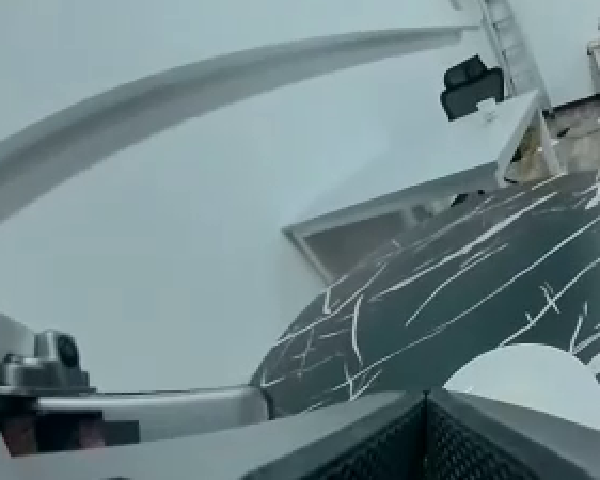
How far is the plate at pixel (532,387) from me, looking through this camera?
A) 0.21 m
B) 0.10 m
C) 0.46 m
D) 0.05 m
Answer:
A)
Compare the depth of the spot at (231,359) and the spot at (483,82); which is closer to the camera?
A) the spot at (483,82)
B) the spot at (231,359)
Answer:
B)
Which has the larger distance to the camera, the spot at (511,30) or the spot at (263,37)?
A) the spot at (263,37)
B) the spot at (511,30)
Answer:
B)
Give me the range from the camera to the spot at (530,201).
A) 0.46 m
B) 0.30 m
Answer:
A)
What distance separates the spot at (259,254) from the camera?
A) 1.39 m
B) 2.54 m
Answer:
A)
Kindly provide the distance between the plate at pixel (532,387) and the spot at (530,201).
A) 0.38 m
B) 0.21 m
Answer:
A)
From where this photo was taken, how far away is the spot at (336,101)?
A) 1.73 m
B) 7.67 m
C) 3.64 m
D) 16.15 m
Answer:
A)
Now find how far the spot at (511,30) is from the spot at (483,82).
A) 3.34 m
B) 5.12 m
C) 2.18 m
D) 7.86 m
Answer:
C)
